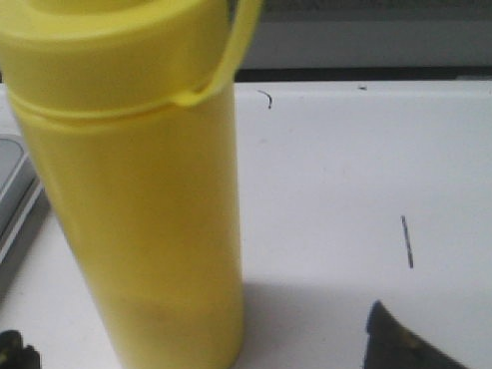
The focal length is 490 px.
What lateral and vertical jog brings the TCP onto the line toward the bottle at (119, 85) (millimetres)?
19 mm left, 62 mm up
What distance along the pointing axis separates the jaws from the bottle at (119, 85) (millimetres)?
approx. 18 mm
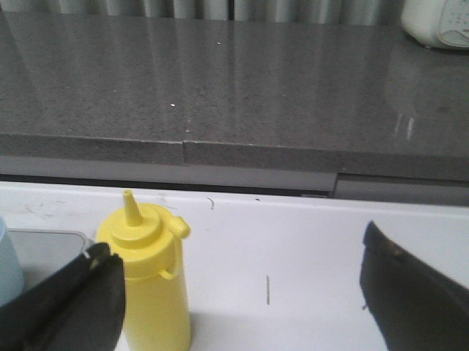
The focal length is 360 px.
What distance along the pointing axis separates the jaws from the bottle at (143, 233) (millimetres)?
approx. 128 mm
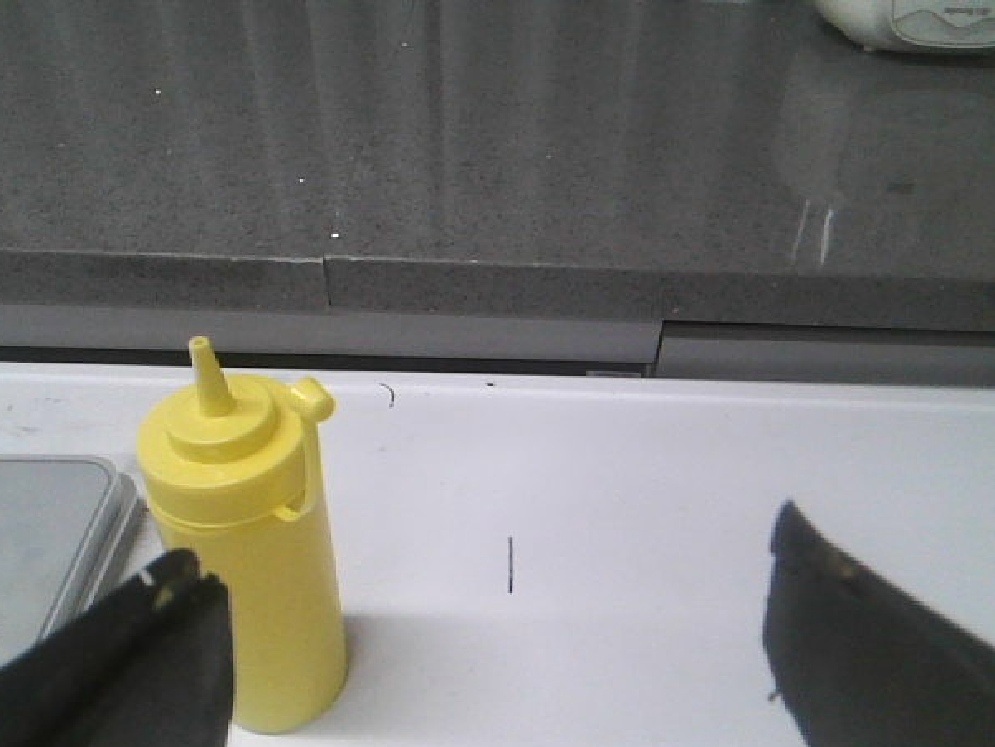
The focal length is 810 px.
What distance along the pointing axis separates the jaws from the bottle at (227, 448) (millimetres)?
approx. 149 mm
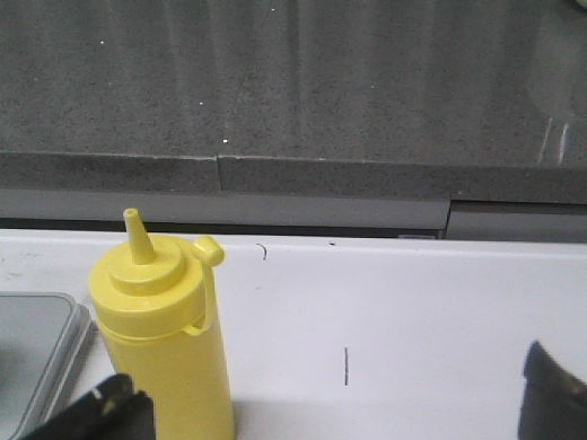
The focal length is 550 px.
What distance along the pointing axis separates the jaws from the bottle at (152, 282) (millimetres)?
approx. 152 mm
